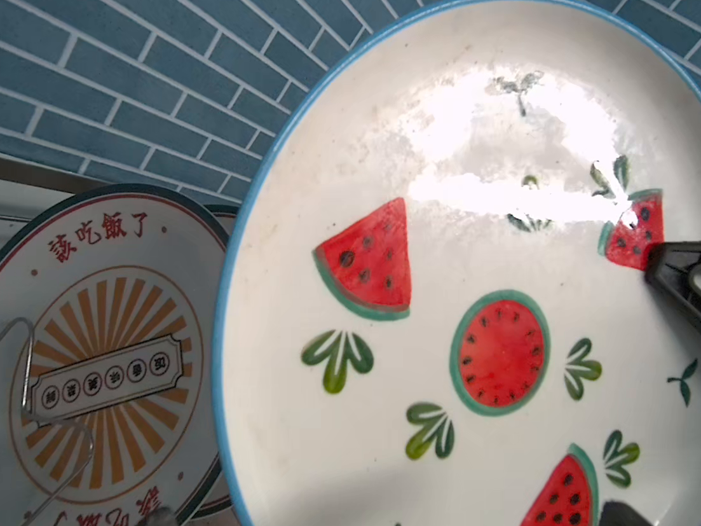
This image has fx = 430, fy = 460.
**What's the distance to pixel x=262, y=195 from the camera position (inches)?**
4.6 inches

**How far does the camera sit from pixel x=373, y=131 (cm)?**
12.7 centimeters

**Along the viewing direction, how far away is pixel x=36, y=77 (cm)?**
46.5 centimeters

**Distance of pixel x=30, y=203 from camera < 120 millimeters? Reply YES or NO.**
NO

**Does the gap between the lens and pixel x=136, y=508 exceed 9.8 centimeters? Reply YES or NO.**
YES

